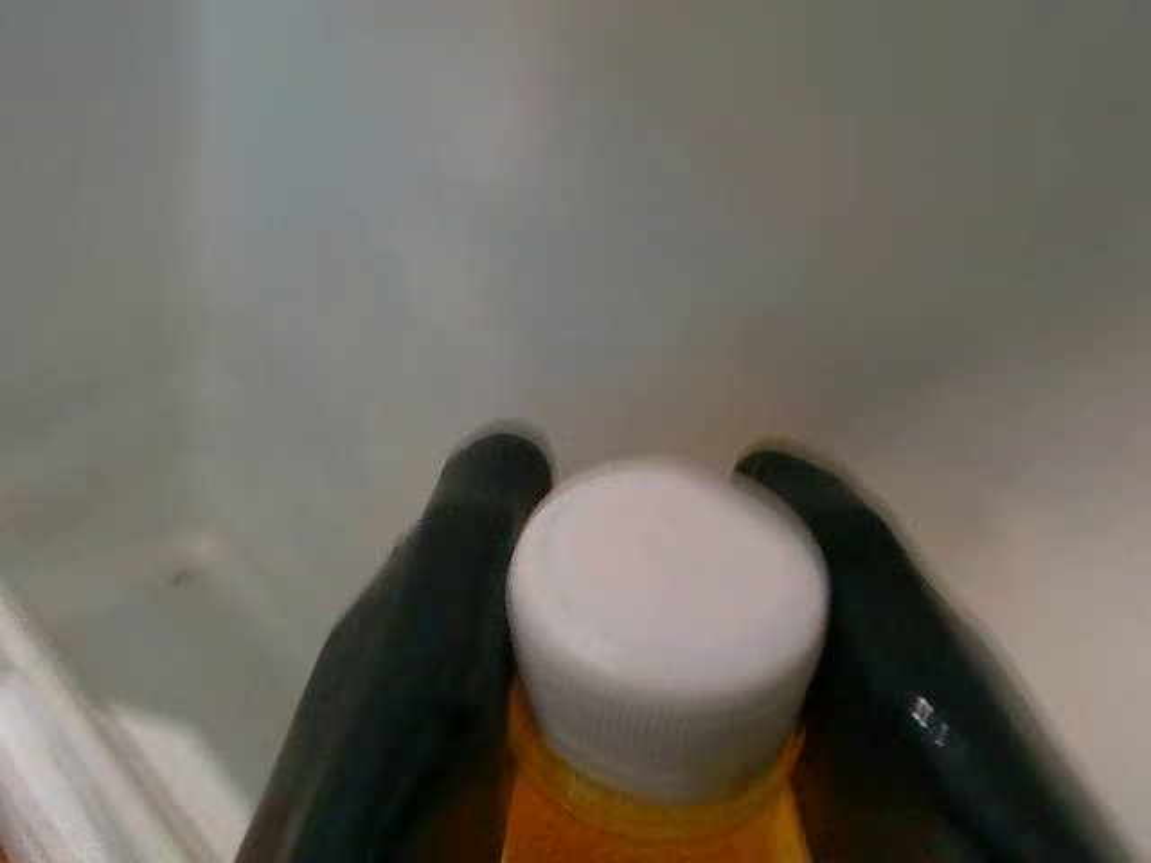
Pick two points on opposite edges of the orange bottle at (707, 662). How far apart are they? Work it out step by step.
True size ≈ 2.5 cm
Edge pixels: (517, 660), (818, 664)
Apparent size = sqrt((818 - 517)^2 + (664 - 660)^2) = 301 px
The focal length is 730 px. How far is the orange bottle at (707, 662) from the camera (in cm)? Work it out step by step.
Distance from the camera = focal length * true size / apparent size = 730 * 2.5 / 301 = 6.1 cm
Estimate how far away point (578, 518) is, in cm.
6.8
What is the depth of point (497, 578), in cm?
6.5
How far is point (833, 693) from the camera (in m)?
0.06
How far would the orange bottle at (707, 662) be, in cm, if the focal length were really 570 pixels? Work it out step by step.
Distance from the camera = focal length * true size / apparent size = 570 * 2.5 / 301 = 4.7 cm
